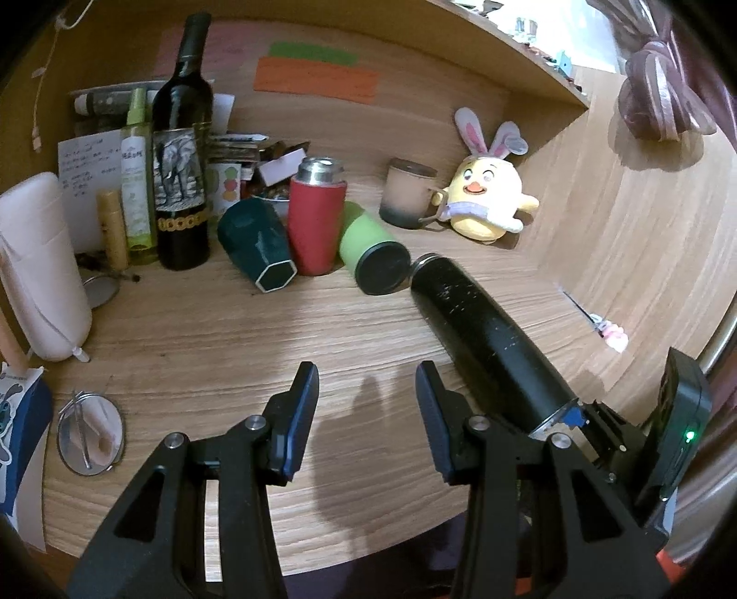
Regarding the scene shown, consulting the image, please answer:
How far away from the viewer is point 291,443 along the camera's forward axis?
72 millimetres

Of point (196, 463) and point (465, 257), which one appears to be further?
point (465, 257)

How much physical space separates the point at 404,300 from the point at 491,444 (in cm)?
25.7

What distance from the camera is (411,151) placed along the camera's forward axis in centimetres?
50.2

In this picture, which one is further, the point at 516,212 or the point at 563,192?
the point at 516,212

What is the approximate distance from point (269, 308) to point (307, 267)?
0.072m

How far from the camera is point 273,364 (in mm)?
210

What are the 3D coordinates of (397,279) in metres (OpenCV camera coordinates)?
(0.033, -0.020, 0.312)

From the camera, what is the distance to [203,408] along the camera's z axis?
0.161m

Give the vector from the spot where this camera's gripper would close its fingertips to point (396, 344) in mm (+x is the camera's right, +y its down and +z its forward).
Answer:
(27, 8, 127)

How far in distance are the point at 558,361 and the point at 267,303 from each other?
13.07 inches

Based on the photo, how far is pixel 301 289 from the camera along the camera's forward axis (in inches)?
11.72

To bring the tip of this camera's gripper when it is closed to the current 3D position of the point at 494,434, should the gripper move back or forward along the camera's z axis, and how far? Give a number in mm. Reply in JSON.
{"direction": "back", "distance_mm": 61}

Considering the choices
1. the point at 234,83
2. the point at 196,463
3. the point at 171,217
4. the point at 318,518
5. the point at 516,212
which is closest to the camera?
the point at 196,463

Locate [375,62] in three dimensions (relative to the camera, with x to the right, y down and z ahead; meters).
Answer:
(0.013, -0.407, 0.364)

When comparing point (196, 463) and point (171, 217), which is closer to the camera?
point (196, 463)

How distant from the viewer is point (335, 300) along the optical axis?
0.967 feet

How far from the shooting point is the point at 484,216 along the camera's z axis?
45.5 cm

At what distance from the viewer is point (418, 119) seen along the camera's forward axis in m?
0.461

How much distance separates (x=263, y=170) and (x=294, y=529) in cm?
40.8

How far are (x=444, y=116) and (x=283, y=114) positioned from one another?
315mm

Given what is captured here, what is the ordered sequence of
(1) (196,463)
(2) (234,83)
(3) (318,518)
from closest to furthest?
1. (1) (196,463)
2. (3) (318,518)
3. (2) (234,83)

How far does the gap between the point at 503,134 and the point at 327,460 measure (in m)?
0.642

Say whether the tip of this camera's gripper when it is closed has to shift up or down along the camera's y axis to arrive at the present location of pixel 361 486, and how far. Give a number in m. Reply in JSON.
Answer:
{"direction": "down", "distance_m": 0.079}

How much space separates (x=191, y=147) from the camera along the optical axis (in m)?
0.209

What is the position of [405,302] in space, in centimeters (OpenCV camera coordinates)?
(4.2, 0.5, 31.5)

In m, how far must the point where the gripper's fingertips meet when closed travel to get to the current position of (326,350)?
0.110
